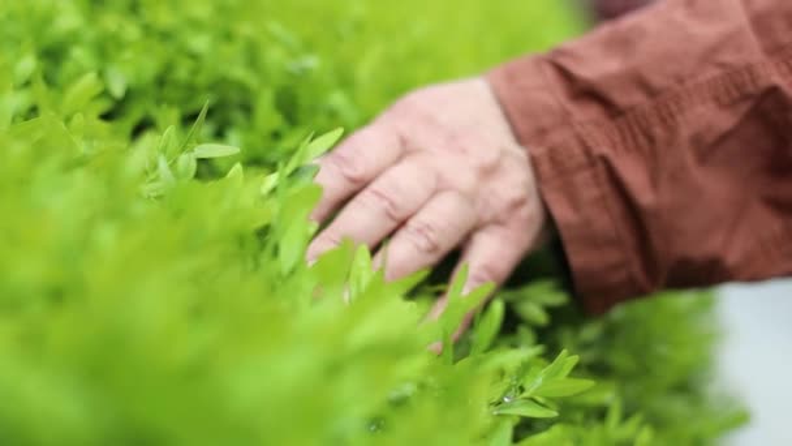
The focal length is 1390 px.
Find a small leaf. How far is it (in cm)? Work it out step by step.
Position in the image: (525, 410)
Edge pixels: (496, 407), (558, 412)
Size in pixels = √((558 - 496)² + (412 - 407)²) = 62 px
Real size ≈ 3.0 cm
Distance = focal length · real size / size in pixels = 1390 · 3.0 / 62 = 67.3 cm
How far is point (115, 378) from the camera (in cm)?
48.5
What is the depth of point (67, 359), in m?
0.490
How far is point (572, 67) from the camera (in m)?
0.932
